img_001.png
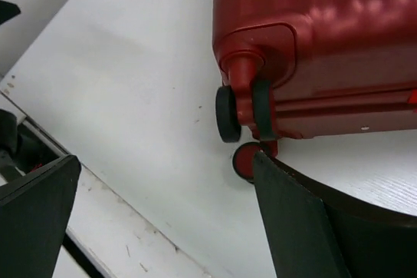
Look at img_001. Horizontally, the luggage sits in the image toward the right.
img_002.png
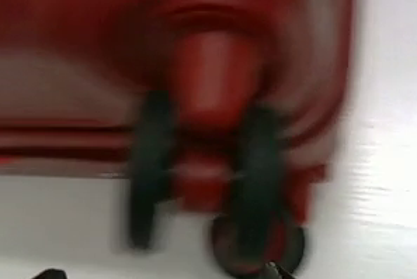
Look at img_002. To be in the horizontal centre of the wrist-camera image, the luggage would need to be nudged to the right.
